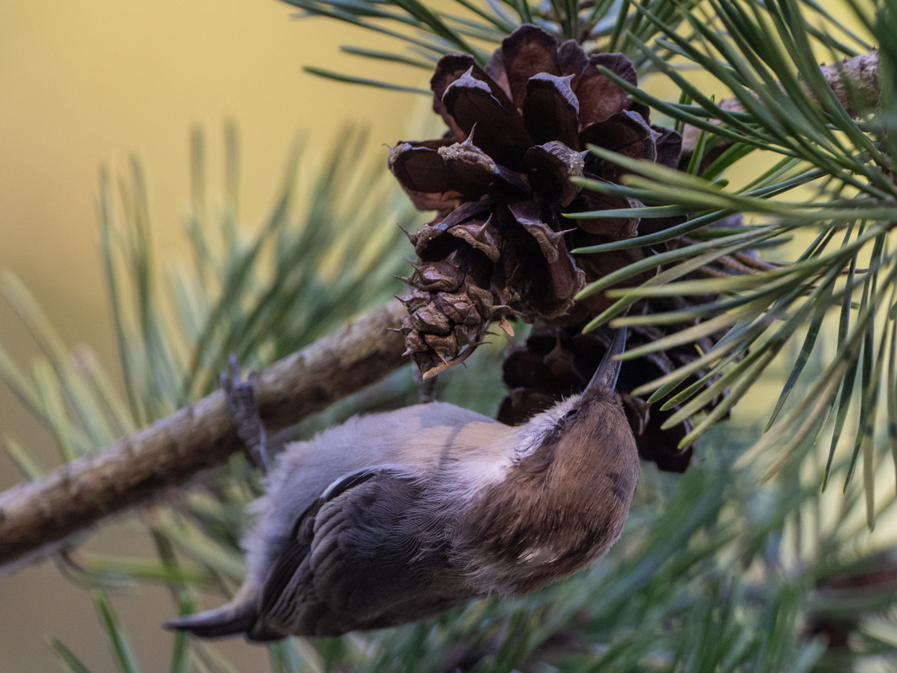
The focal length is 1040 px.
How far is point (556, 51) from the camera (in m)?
0.161
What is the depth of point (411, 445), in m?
0.223
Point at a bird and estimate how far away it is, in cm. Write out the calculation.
Pixel: (428, 515)
Edge pixels: (166, 623), (634, 445)
Apparent size = sqrt((634 - 166)^2 + (623 - 445)^2) = 501 px
True size: about 10.2 cm
Distance from the camera = focal length * true size / apparent size = 1040 * 10.2 / 501 = 21.2 cm
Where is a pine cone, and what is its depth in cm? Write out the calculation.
Pixel: (517, 189)
Edge pixels: (423, 371), (577, 46)
Apparent size = sqrt((577 - 423)^2 + (371 - 46)^2) = 360 px
True size: about 5.4 cm
Distance from the camera = focal length * true size / apparent size = 1040 * 5.4 / 360 = 15.6 cm
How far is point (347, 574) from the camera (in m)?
0.216
